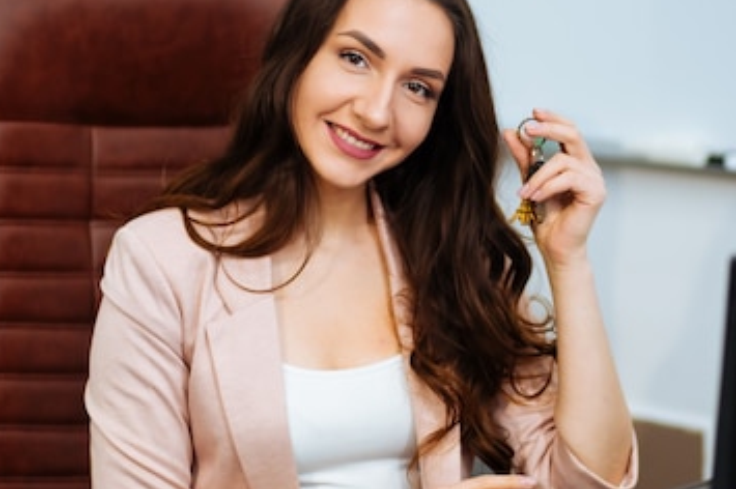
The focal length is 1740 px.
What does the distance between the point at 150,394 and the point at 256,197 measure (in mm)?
292

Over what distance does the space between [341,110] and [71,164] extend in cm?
38

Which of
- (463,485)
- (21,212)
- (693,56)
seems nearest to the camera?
(463,485)

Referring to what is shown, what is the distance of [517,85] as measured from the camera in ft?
11.0

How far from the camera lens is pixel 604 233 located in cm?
322

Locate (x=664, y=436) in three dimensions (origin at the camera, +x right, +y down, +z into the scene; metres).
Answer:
(0.54, 0.35, 3.13)

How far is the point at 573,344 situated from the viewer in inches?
72.1

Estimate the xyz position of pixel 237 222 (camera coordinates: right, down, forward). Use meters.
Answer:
(-0.14, -0.02, 1.88)

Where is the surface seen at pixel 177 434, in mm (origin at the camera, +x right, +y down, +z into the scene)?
(-192, 191, 1742)

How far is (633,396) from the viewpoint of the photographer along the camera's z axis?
3.21 metres

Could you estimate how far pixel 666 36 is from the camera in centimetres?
305

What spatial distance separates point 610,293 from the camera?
323cm

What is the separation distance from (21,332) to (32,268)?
0.25 feet

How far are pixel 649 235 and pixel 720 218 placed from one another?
17cm

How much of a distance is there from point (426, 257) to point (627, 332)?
1.33m

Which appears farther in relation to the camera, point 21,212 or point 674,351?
point 674,351

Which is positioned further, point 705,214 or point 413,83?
point 705,214

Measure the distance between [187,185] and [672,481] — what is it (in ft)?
5.00

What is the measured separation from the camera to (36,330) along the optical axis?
2011mm

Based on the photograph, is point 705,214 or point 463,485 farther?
point 705,214

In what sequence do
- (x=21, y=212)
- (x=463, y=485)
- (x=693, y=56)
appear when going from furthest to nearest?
(x=693, y=56), (x=21, y=212), (x=463, y=485)

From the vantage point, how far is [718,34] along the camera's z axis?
2962mm

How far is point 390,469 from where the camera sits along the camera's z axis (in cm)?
189
